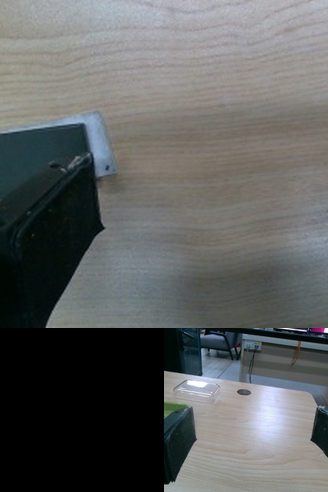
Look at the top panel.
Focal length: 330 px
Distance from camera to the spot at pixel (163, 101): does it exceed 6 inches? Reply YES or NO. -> NO
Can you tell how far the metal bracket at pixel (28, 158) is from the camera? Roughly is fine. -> around 11 centimeters
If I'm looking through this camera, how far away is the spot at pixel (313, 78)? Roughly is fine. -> around 9 centimeters
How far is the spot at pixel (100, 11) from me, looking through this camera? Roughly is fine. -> around 10 centimeters
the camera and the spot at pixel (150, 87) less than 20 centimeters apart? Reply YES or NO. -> YES
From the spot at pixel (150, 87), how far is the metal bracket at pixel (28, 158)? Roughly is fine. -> around 4 centimeters
